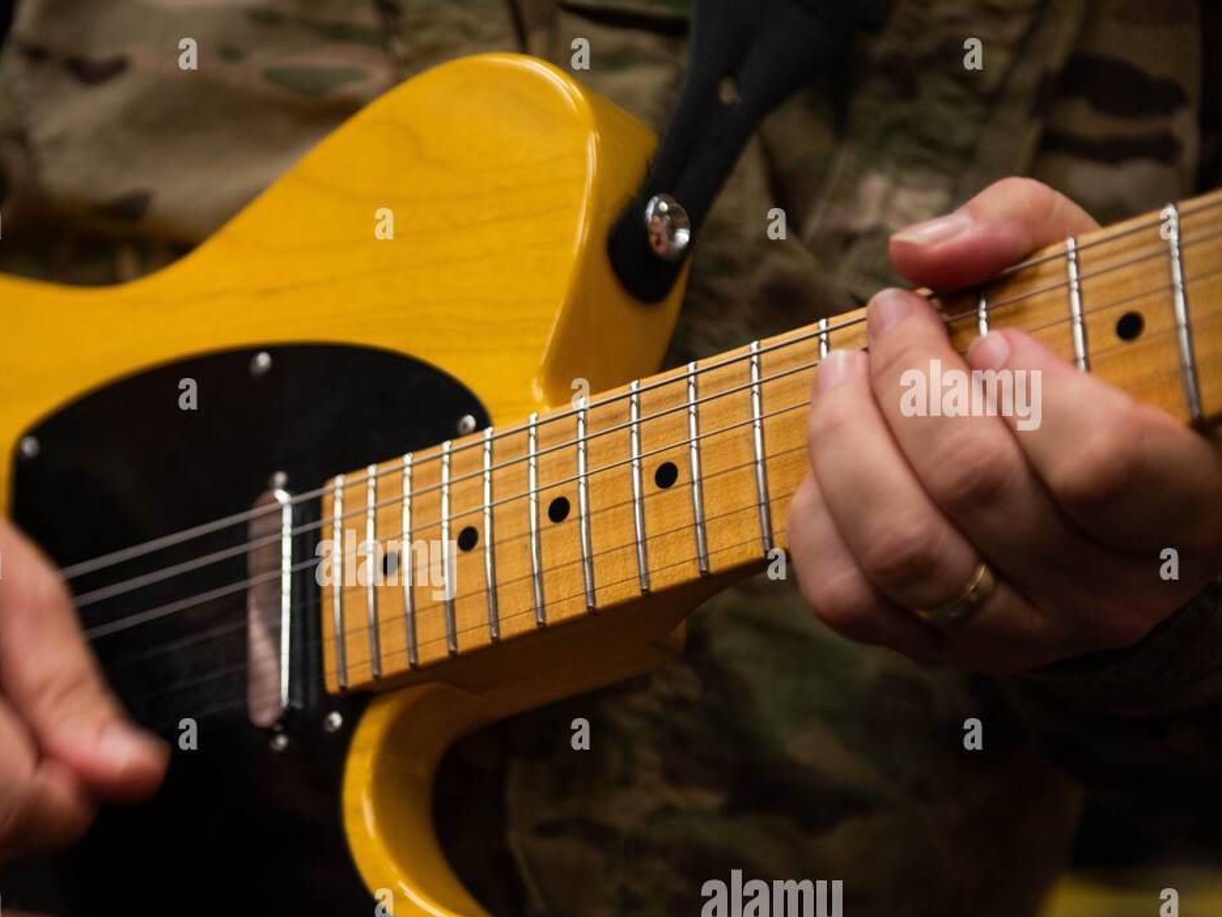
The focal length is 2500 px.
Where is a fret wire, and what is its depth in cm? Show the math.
Location: (1183, 317)
Edge pixels: (1169, 204), (1196, 424)
Apparent size = sqrt((1196 - 1169)^2 + (424 - 204)^2) = 222 px
Physical size: about 4.8 cm
Distance = focal length * physical size / apparent size = 2500 * 4.8 / 222 = 54.1 cm
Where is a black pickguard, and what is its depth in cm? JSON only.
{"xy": [237, 806], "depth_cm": 70.9}
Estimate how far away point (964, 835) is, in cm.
75.1
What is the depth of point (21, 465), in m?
0.78
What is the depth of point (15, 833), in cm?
65.1
